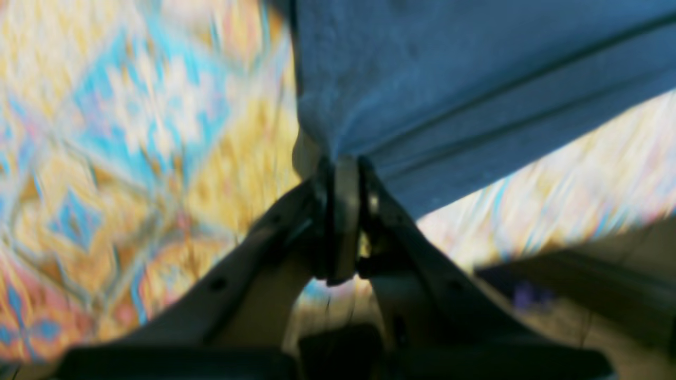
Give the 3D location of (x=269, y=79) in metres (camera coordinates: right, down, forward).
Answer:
(-0.047, -0.072, 0.182)

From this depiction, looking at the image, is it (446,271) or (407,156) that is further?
(407,156)

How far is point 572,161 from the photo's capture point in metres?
0.21

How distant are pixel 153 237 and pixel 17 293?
3.64 inches

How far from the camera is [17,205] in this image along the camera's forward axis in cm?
17.2

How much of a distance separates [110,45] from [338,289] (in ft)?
0.69

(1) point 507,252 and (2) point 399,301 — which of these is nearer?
(2) point 399,301

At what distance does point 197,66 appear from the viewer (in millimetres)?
178

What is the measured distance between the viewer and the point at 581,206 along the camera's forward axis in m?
0.21

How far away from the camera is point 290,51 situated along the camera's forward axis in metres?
0.18

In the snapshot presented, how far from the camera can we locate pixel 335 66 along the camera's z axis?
0.585ft

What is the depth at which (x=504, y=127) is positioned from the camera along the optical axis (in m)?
0.19

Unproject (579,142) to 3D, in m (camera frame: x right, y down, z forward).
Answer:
(0.167, -0.036, 0.202)

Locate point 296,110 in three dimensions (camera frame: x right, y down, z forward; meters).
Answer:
(-0.030, -0.053, 0.184)

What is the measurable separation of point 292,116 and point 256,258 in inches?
5.20

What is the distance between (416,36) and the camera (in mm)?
184

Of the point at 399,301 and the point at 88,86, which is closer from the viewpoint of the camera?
the point at 399,301

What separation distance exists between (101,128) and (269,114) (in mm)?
102

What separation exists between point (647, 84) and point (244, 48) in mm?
275

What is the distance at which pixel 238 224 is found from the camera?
18.5 centimetres

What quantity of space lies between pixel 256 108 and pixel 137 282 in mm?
134
